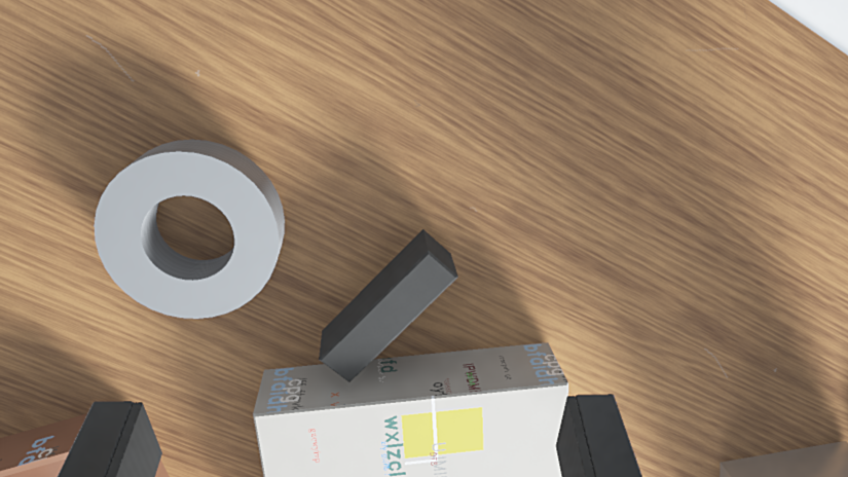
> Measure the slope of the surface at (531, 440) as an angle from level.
Around 0 degrees
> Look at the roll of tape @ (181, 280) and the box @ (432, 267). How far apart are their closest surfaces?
Around 0.033 m
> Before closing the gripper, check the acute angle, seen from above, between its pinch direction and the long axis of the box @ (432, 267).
Around 46 degrees
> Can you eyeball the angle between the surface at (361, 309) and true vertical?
Around 1 degree
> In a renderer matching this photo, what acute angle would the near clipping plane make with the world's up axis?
Around 69 degrees
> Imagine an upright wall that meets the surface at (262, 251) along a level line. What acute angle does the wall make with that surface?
Around 90 degrees
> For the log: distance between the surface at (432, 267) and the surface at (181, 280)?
Around 0.090 m
